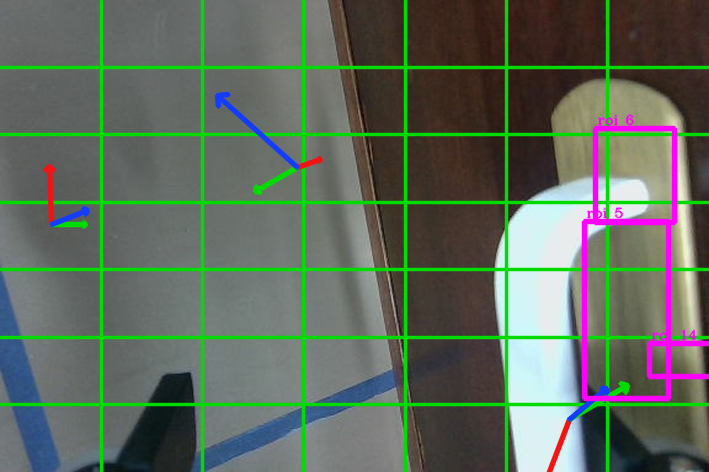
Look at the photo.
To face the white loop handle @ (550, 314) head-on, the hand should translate 3.8 centimetres to the right and 3.3 centimetres up.
